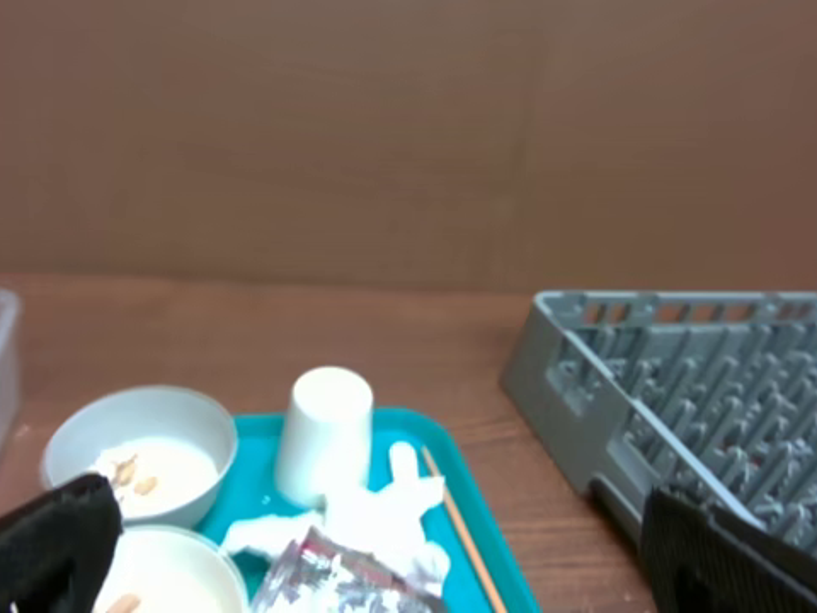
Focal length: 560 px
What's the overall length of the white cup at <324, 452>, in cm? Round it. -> 10
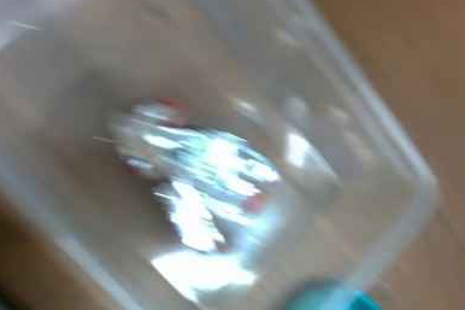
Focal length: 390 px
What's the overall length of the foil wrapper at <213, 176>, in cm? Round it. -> 13
